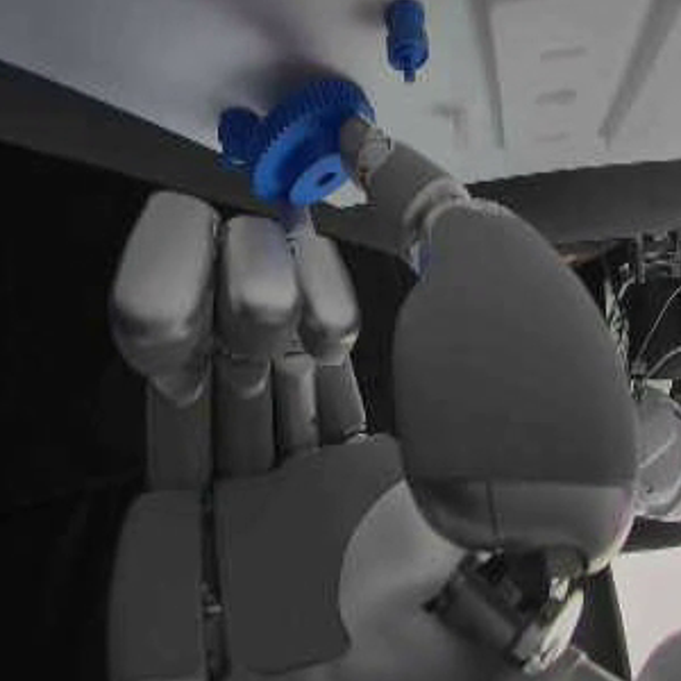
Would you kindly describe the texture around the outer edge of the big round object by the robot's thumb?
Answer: Its outer edge is lined with many small, evenly spaced teeth.
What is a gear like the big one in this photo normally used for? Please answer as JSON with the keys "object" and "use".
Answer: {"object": "gear", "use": "transmitting rotation and torque between parts of a machine"}
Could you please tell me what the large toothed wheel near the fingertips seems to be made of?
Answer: It seems to be made of blue plastic.
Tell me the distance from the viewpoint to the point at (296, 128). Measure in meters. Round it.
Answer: 0.11 m, roughly.
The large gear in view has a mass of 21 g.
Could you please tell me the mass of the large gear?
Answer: The large gear has a mass of 21 g.
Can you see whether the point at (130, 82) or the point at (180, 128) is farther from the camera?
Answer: The point at (180, 128), I'd say.
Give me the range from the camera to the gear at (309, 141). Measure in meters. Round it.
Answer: Looks like 0.12 m.
